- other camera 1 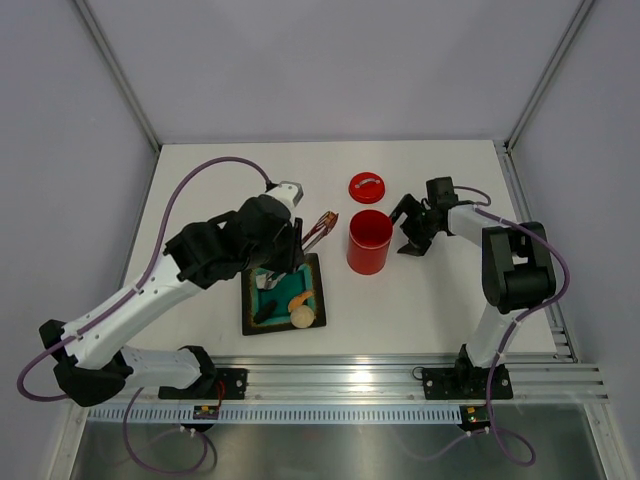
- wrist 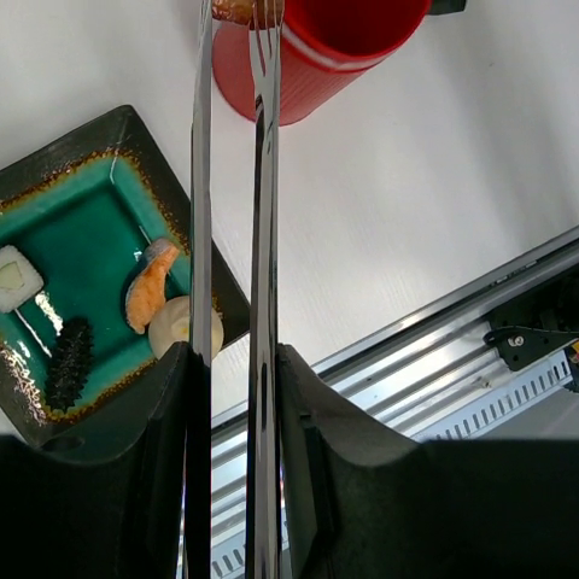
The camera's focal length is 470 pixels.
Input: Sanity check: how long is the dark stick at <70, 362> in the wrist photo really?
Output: About 7.4 cm, I think.
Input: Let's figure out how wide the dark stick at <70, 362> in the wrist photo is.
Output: Probably around 3.2 cm.
